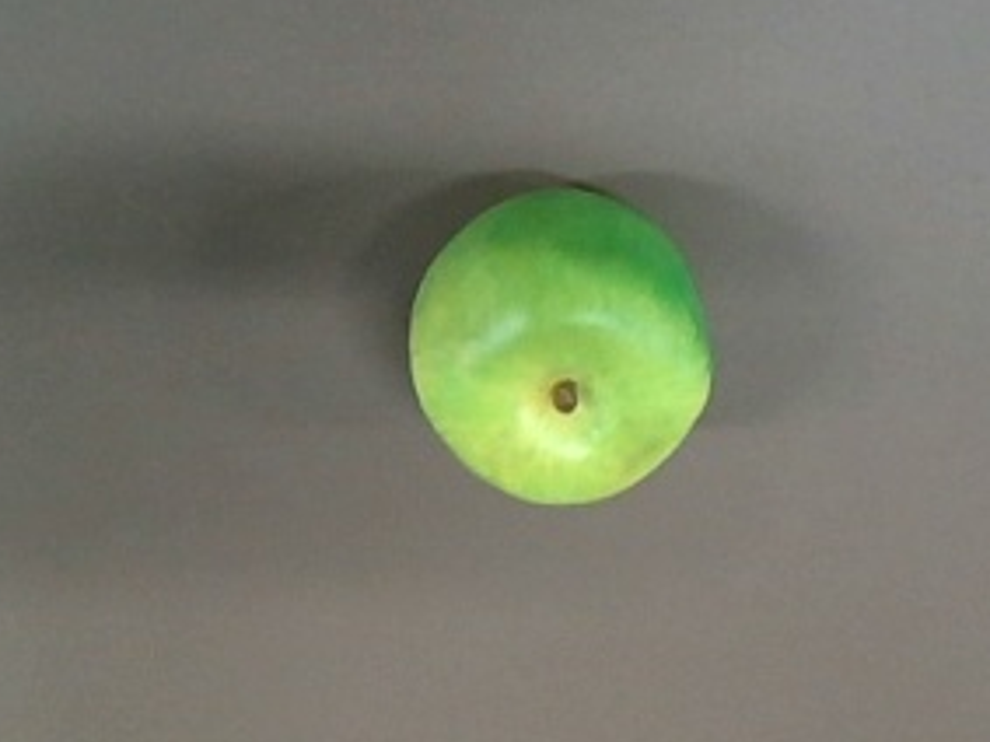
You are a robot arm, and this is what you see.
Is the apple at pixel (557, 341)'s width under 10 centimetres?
yes

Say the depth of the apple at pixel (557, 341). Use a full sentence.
From the lens, the apple at pixel (557, 341) is about 33.6 centimetres away.

